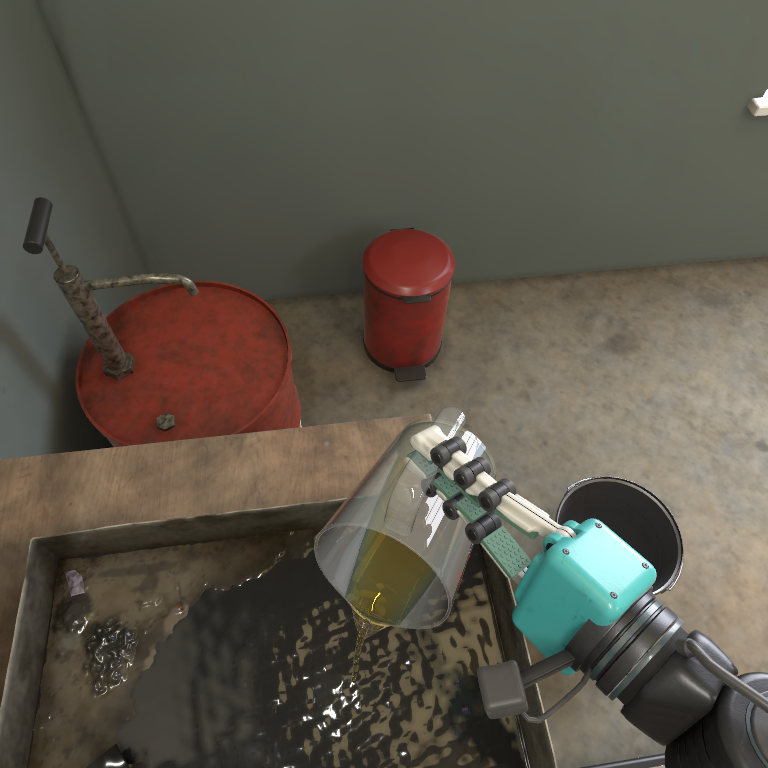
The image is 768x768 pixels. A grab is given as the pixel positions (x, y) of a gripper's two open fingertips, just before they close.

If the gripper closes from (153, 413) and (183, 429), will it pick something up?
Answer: Yes

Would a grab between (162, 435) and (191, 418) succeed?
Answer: No

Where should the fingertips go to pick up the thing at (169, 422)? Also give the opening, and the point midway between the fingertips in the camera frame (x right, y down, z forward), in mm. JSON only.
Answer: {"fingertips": [[151, 431], [181, 416]], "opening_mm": 55, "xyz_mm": [-380, 69, 1078]}

